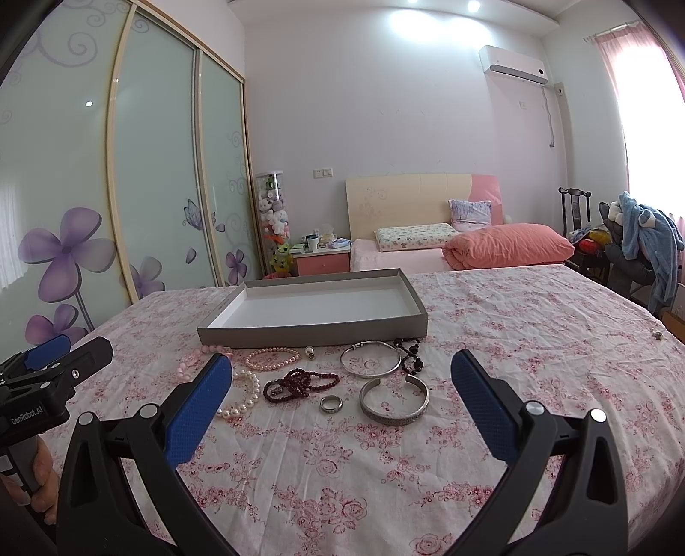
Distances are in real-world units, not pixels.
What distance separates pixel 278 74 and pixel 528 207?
2.912 metres

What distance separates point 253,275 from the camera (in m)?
2.298

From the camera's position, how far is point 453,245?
4.830ft

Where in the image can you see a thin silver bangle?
(371, 358)

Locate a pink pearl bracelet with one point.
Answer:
[274,358]

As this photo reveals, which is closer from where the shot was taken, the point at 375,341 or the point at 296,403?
the point at 296,403

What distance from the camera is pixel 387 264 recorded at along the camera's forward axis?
5.547ft

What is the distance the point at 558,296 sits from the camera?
1.205 ft

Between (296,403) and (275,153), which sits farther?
(275,153)

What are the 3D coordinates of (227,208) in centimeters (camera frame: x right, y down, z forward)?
(-88.3, -53.7, 185.2)

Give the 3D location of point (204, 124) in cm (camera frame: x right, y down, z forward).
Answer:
(-97.2, -108.1, 144.8)

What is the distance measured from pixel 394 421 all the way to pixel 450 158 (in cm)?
252.2

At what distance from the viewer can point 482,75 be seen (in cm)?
183.2

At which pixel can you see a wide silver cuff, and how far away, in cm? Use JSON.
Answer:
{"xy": [394, 401], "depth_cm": 23.3}

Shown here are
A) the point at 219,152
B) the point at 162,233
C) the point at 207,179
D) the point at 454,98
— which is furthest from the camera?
the point at 454,98

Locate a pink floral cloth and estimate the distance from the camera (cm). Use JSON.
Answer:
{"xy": [343, 471], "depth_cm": 16.4}

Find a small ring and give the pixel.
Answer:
[332, 404]

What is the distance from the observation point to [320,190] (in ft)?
7.653

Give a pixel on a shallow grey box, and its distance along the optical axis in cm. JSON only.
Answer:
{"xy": [313, 332], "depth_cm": 33.2}

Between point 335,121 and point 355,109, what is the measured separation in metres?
0.225

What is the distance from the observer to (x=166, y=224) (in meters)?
1.183

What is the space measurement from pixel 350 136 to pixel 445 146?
89.4 centimetres

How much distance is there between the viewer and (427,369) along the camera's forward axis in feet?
0.891
